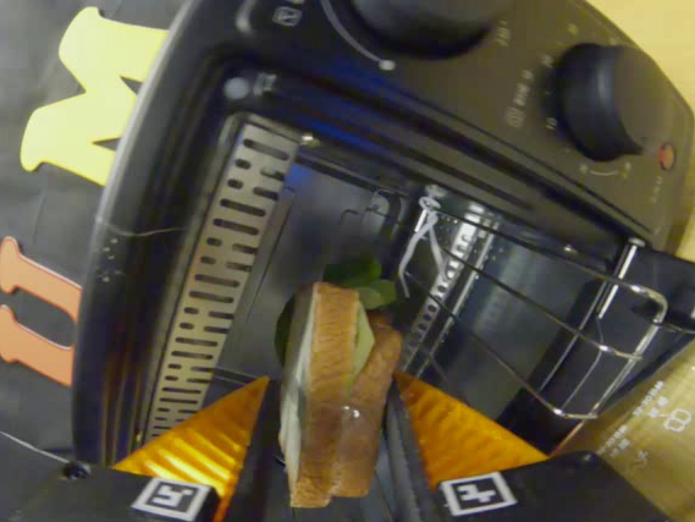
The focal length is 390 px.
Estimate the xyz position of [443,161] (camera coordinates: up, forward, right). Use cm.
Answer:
(3.0, 9.9, 2.6)

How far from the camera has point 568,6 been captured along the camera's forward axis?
8.1cm

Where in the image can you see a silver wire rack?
(529, 313)

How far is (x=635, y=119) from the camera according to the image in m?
0.082

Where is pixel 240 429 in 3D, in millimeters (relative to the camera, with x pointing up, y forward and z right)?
(-56, 100, -30)

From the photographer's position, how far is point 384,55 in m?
0.081

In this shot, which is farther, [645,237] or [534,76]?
[645,237]

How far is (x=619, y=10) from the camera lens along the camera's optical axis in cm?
14.8

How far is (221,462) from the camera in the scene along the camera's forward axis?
0.277ft

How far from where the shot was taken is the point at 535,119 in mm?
93

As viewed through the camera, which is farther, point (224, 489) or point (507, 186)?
point (507, 186)

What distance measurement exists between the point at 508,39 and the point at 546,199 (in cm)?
5.6

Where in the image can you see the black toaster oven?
(395,142)

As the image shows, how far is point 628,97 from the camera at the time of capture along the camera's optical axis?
0.256 feet

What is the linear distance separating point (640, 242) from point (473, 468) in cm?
10.6

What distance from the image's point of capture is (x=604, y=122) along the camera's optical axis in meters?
0.085

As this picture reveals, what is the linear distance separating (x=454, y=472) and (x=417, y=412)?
0.032 meters

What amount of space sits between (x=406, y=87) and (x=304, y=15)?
0.032 meters
